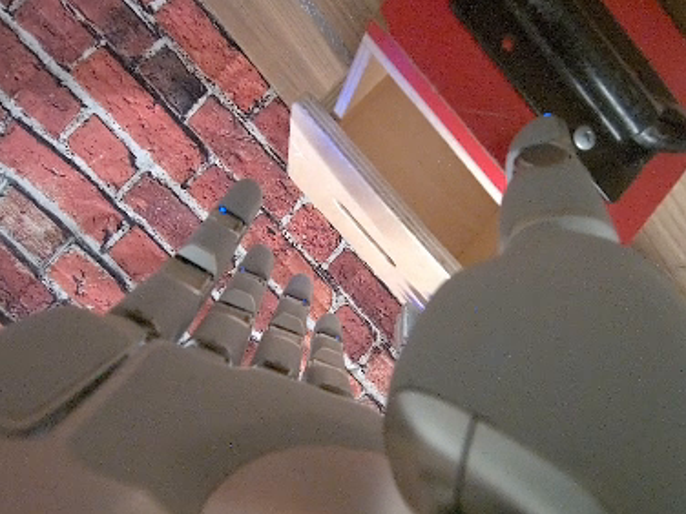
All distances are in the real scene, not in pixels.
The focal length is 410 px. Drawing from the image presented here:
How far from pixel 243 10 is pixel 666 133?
0.46 m

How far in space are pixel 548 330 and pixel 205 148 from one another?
0.61 metres

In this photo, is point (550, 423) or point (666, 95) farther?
point (666, 95)

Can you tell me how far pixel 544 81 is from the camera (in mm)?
143

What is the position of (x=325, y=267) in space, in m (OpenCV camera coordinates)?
(-0.030, 0.016, 0.659)

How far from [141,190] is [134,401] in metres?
0.59

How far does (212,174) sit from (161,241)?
0.12m

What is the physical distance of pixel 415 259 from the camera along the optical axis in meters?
0.23

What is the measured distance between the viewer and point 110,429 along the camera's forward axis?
0.06 meters

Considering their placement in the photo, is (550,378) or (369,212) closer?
(550,378)

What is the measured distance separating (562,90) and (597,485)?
0.450 ft

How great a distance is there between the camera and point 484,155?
0.14 m

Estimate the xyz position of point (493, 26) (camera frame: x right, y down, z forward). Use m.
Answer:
(0.050, -0.071, 0.141)

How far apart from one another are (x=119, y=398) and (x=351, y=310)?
0.62 meters

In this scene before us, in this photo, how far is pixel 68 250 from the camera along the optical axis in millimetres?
567

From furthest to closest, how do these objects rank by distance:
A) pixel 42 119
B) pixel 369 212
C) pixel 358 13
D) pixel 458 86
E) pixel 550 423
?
pixel 42 119, pixel 358 13, pixel 369 212, pixel 458 86, pixel 550 423

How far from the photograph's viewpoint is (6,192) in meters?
0.54

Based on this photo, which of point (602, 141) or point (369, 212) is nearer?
point (602, 141)

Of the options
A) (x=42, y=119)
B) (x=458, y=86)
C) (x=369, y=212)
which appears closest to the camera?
(x=458, y=86)

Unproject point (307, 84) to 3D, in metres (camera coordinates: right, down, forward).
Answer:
(-0.043, -0.187, 0.484)

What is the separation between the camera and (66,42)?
53.7 cm

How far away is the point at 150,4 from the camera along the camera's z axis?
55.4cm

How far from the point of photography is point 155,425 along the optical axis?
5.9 cm
